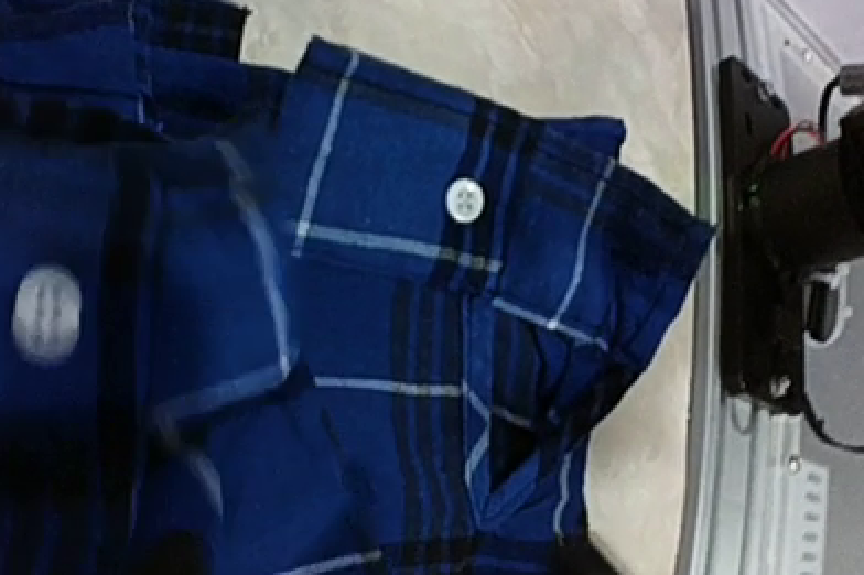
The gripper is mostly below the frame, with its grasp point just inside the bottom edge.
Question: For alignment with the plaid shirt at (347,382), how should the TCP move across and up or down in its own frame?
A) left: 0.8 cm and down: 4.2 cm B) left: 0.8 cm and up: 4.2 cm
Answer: A

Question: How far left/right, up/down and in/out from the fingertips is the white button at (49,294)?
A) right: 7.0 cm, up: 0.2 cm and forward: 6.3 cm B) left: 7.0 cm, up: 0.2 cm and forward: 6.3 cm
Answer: B

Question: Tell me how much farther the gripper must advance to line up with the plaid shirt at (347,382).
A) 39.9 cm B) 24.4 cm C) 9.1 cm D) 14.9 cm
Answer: C

